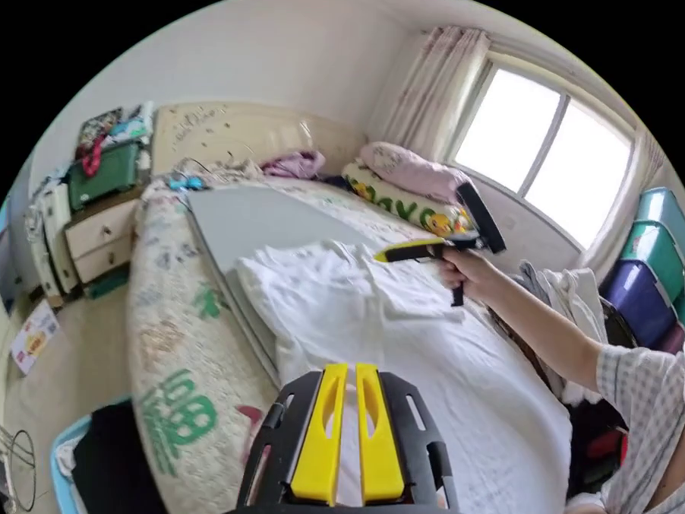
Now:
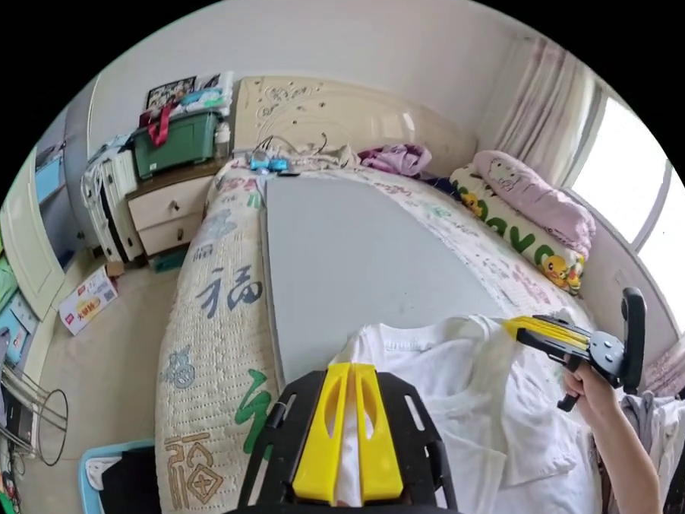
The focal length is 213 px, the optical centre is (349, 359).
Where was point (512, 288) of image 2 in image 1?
[392, 236]
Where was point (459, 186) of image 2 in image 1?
[349, 179]
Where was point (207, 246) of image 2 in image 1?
[153, 240]
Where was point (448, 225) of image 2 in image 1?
[338, 207]
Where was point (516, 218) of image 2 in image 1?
[400, 193]
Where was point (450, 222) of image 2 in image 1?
[340, 205]
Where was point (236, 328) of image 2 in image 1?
[187, 270]
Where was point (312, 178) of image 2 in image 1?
[224, 190]
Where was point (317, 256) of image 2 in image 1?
[235, 229]
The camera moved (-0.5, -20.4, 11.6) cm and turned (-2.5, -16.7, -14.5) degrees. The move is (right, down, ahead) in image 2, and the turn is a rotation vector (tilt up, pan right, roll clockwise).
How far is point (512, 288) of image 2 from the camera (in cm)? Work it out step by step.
In image 1: (392, 236)
Lens distortion: too large to triangulate
Depth by eye ~ 48.4 cm
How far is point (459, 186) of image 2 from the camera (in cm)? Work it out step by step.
In image 1: (349, 179)
Lens distortion: too large to triangulate
Depth by eye ~ 96.5 cm
